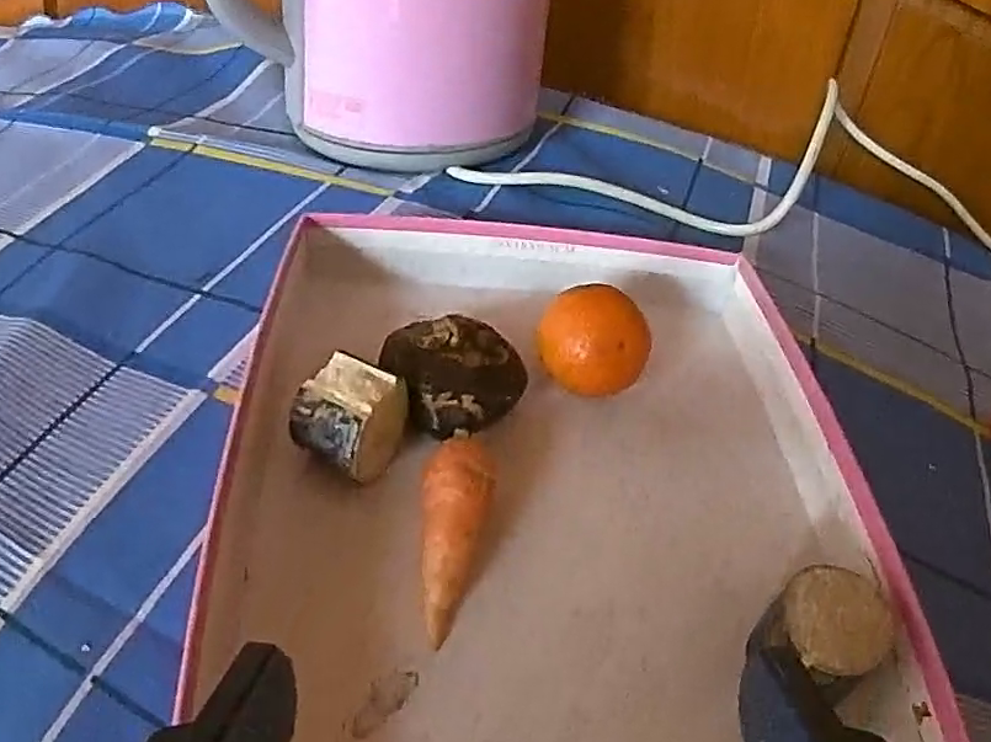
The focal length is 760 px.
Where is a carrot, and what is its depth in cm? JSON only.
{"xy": [456, 495], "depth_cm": 20.5}
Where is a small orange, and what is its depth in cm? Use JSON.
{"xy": [592, 340], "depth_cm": 24.5}
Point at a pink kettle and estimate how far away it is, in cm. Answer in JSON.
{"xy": [408, 33], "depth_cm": 32.3}
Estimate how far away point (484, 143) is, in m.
0.38
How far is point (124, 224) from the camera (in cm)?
31.7
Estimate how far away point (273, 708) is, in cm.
9.8
